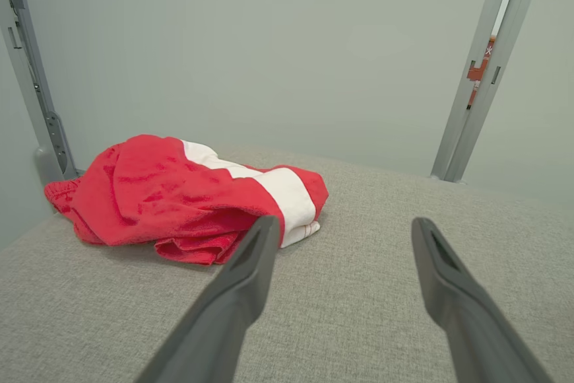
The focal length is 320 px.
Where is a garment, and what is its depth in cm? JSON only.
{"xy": [158, 191], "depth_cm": 28.2}
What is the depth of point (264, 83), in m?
0.72
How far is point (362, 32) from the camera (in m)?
0.64
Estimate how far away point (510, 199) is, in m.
0.43
